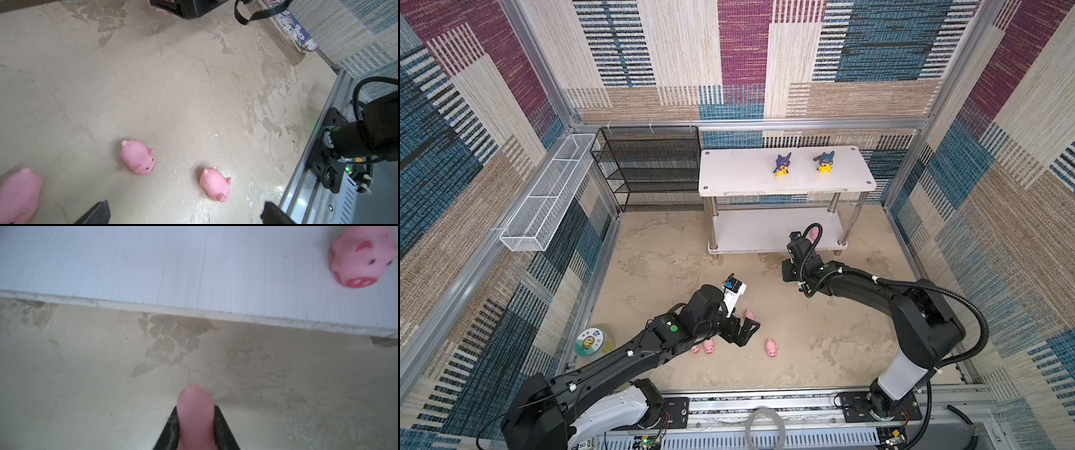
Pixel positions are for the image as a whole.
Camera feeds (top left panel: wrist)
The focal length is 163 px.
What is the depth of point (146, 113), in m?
0.24
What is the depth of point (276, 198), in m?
0.27
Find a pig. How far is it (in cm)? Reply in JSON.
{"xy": [215, 184], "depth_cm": 21.6}
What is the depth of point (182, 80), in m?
0.29
